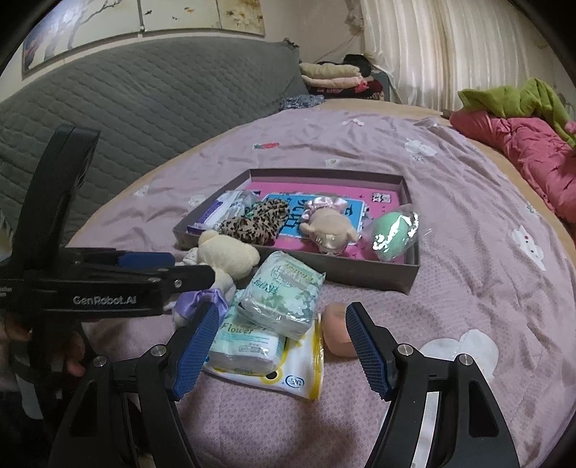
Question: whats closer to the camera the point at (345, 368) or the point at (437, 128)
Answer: the point at (345, 368)

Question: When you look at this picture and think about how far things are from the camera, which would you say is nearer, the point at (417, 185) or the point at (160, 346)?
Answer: the point at (160, 346)

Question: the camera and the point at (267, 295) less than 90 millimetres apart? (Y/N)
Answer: N

